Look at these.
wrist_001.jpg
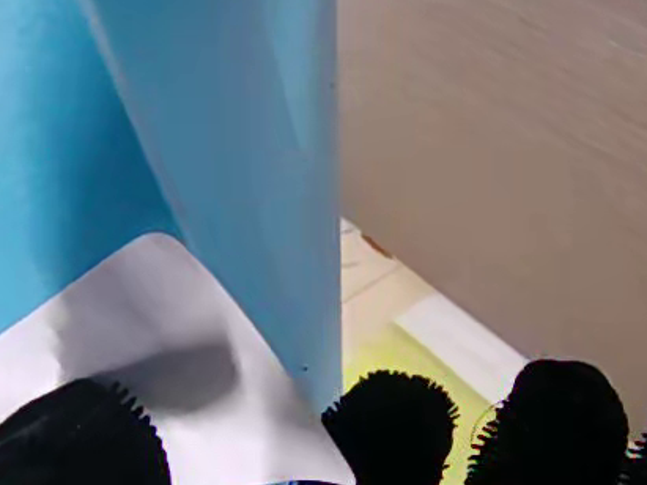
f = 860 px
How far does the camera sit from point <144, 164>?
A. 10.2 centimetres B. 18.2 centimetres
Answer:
A.
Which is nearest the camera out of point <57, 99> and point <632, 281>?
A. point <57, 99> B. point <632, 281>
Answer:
A.
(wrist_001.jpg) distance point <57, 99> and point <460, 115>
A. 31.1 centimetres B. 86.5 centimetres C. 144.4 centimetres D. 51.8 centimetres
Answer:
A.
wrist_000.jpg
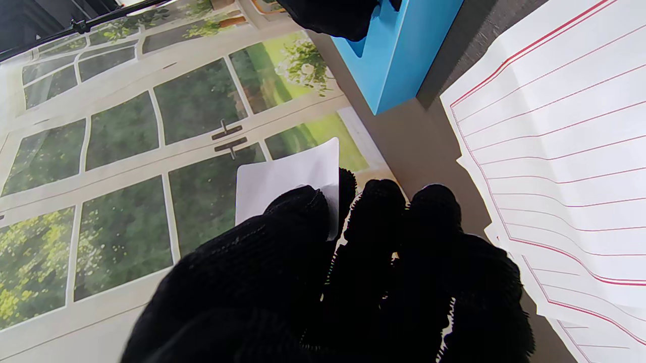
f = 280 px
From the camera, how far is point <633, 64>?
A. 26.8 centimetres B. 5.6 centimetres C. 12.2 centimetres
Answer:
C.
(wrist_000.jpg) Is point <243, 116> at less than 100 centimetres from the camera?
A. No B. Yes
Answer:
B.
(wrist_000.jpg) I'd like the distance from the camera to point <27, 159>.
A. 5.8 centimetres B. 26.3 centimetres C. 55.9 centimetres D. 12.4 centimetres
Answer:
C.
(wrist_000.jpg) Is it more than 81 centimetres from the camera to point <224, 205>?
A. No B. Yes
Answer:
A.
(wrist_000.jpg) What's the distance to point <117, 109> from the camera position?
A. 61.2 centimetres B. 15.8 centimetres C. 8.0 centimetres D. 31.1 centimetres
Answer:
A.
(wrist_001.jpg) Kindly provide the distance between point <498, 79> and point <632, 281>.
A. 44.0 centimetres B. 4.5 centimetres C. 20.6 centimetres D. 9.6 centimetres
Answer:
D.
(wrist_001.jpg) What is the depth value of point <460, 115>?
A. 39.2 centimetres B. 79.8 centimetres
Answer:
A.
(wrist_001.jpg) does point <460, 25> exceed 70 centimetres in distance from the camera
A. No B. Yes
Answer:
A.
